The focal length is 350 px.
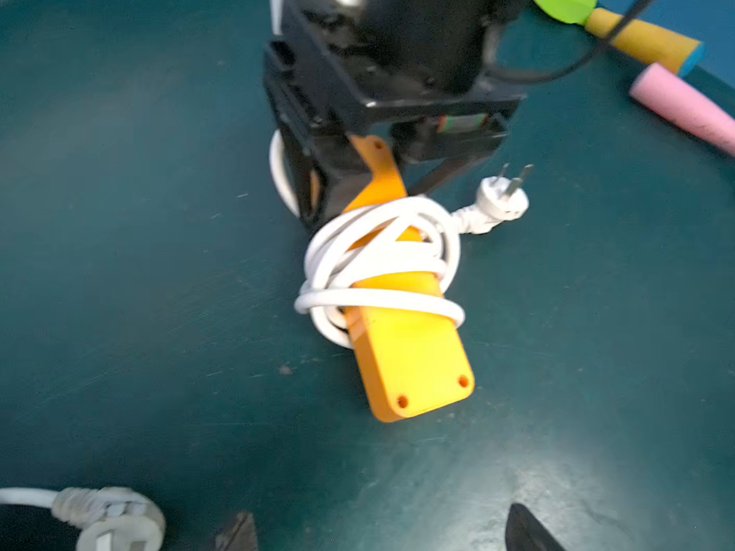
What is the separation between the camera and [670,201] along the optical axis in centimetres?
27.8

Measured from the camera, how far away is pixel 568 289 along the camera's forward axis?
24.4cm

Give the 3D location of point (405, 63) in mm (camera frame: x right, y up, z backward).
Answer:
(14, 70, -132)

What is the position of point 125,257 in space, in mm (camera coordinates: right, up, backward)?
(-161, 10, -240)

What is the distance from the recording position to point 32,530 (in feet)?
0.581

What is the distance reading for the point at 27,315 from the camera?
22.2 centimetres

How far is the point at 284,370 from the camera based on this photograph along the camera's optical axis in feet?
0.704

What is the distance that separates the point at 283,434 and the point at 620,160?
1.063ft

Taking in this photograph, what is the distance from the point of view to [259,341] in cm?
22.1

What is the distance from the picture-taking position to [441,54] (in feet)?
0.414

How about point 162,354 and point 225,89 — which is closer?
point 162,354

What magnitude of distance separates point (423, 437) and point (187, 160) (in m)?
0.247

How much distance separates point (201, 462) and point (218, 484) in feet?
0.051

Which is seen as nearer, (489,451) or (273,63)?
(273,63)

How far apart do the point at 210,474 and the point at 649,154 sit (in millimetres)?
394

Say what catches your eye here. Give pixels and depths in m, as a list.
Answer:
- plug [500, 202]: 0.234 m
- orange power strip [411, 354]: 0.172 m

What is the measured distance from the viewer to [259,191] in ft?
0.866

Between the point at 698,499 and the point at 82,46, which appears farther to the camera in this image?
the point at 82,46
